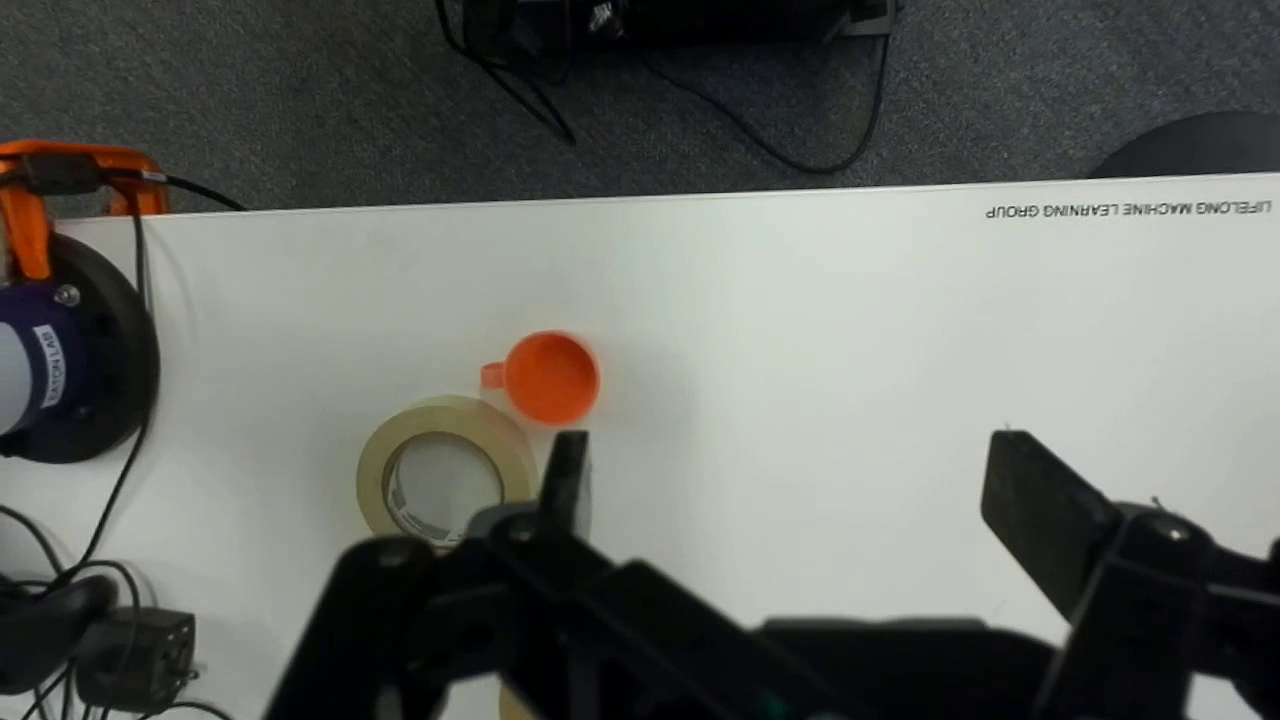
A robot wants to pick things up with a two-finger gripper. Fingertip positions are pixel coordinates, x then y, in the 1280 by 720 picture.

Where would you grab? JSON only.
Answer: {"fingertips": [[509, 328], [605, 411]]}

